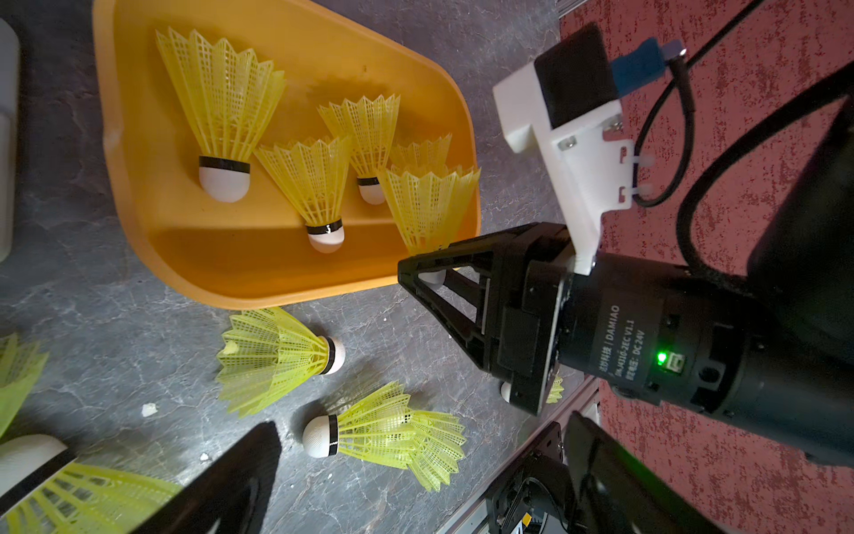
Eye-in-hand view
One statement says the shuttlecock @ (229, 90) is right of the image centre; another says it is left. Which should be rejected, the second or the first? Format: JSON
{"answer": "the first"}
Pulling the shuttlecock toward the side edge of the photo it's farthest from: right or left? Format: JSON
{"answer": "right"}
